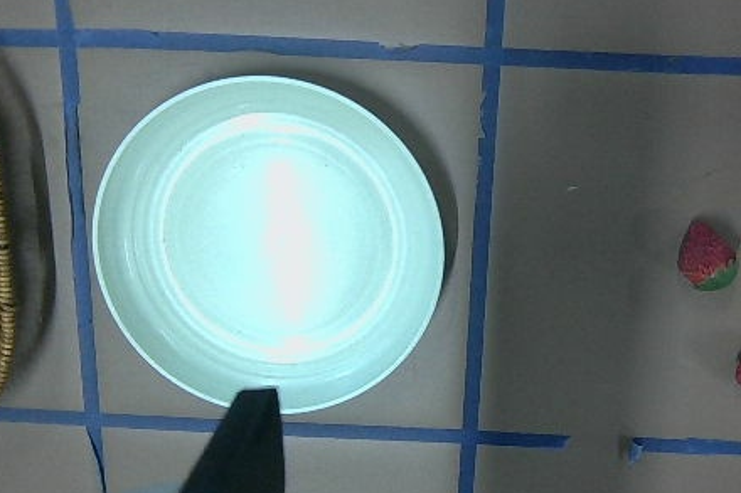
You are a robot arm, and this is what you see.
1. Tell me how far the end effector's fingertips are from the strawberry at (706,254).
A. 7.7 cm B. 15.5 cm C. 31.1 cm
C
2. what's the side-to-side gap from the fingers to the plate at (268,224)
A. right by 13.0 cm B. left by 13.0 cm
B
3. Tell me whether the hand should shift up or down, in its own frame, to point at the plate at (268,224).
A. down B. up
A
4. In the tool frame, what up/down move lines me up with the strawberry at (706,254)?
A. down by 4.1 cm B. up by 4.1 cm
A
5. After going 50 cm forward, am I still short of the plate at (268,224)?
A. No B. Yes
A
